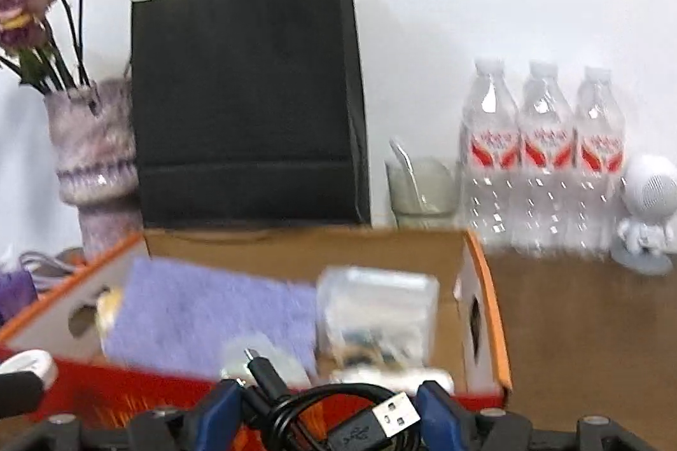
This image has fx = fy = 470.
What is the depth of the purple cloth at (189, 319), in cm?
32.4
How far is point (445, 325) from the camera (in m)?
0.387
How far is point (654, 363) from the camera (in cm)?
30.8
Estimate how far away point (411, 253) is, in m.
0.414
